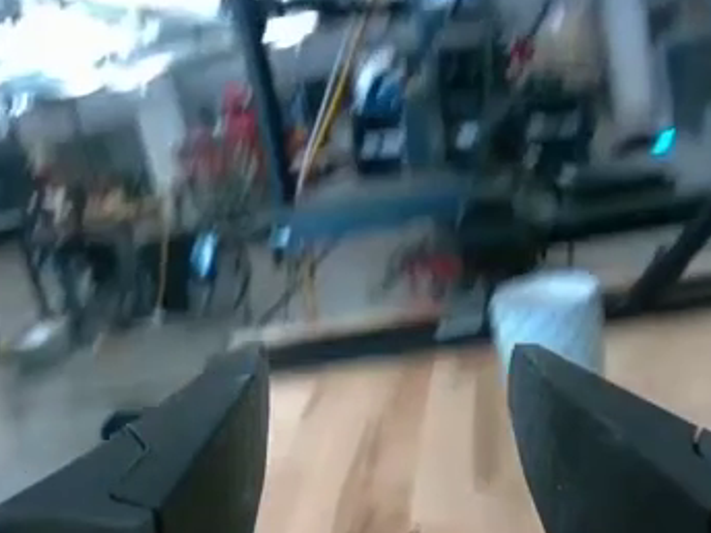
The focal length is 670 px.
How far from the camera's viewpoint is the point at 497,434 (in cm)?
48.7

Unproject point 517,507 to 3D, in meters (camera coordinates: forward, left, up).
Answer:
(0.406, -0.097, -0.144)

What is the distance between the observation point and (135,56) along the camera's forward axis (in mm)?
3209

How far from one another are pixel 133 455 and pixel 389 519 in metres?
0.385

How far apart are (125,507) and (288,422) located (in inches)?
21.11

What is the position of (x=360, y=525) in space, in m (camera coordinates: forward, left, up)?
(0.426, -0.003, -0.164)

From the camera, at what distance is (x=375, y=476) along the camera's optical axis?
0.475m

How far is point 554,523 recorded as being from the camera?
0.297ft

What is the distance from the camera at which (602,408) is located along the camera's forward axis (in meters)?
0.082

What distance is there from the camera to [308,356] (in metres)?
0.707

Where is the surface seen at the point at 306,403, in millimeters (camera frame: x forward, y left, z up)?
(606, 45, -124)

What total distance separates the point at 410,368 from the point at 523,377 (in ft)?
1.740

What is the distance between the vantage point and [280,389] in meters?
0.648

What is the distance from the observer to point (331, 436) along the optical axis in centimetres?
53.9

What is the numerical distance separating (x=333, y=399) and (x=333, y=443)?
7.4 cm

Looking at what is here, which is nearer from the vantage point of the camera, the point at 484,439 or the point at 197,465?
the point at 197,465

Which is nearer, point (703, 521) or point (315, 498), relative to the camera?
point (703, 521)

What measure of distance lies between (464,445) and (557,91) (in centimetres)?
29.5

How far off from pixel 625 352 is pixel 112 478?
55.1 centimetres

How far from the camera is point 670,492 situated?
0.216 feet
